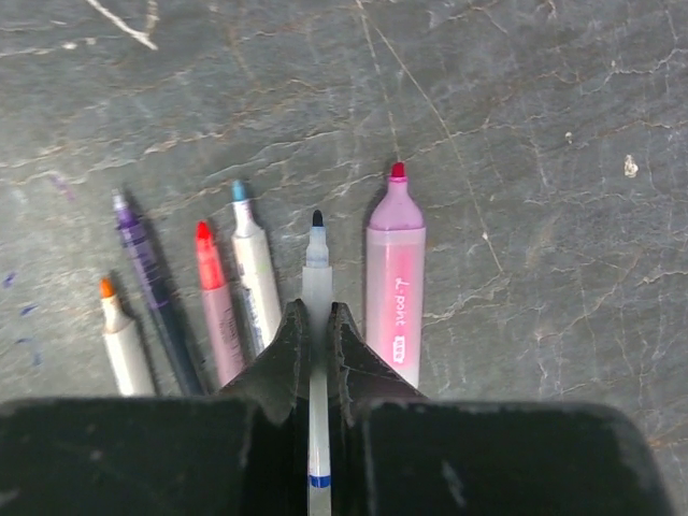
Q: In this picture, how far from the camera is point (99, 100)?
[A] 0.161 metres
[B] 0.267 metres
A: [A] 0.161 metres
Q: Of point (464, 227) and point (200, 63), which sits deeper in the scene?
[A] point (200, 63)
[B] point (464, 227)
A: [B] point (464, 227)
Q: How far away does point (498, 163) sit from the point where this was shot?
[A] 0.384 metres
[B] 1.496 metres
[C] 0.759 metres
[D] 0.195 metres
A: [D] 0.195 metres
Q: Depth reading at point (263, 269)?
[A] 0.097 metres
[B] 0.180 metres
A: [B] 0.180 metres
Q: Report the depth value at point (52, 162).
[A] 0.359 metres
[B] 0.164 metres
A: [B] 0.164 metres
